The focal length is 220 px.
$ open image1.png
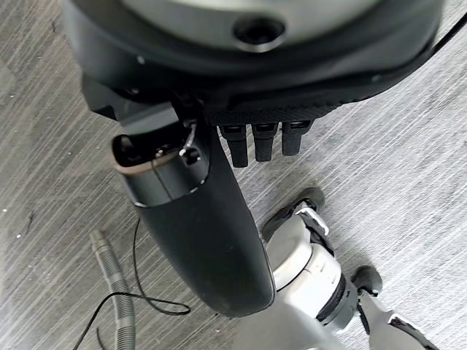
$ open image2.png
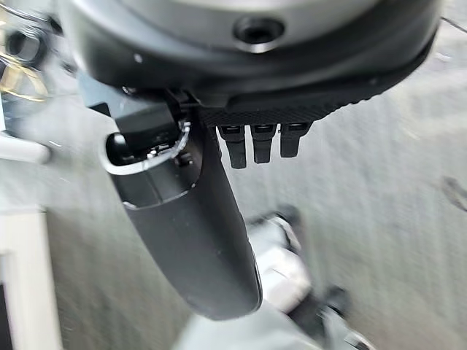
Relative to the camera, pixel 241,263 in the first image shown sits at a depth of 8.4 centimetres.
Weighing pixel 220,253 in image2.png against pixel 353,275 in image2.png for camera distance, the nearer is pixel 220,253 in image2.png.
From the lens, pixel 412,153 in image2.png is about 56.7 centimetres away.
